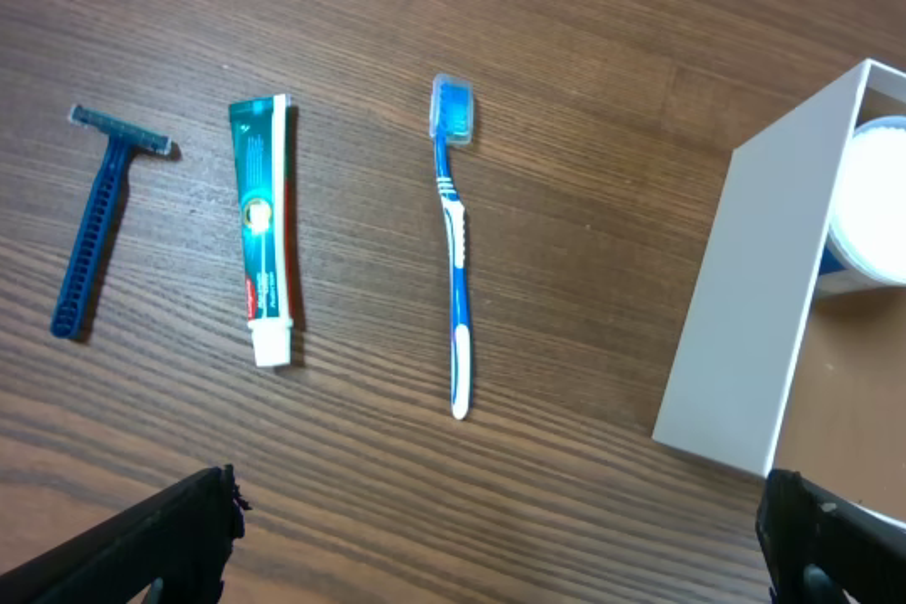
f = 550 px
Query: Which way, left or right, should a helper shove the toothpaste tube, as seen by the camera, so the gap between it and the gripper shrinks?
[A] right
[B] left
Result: [A] right
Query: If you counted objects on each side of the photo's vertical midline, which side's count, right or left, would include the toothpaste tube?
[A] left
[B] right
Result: [A] left
